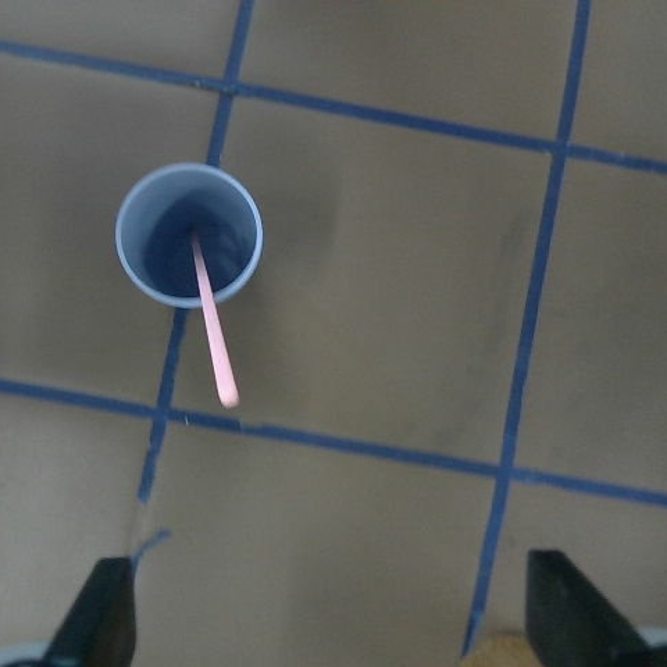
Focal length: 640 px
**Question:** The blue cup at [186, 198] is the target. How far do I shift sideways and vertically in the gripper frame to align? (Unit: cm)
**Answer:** 7.0 to the left, 12.0 up

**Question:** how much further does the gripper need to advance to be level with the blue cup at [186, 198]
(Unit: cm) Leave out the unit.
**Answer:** 25.3

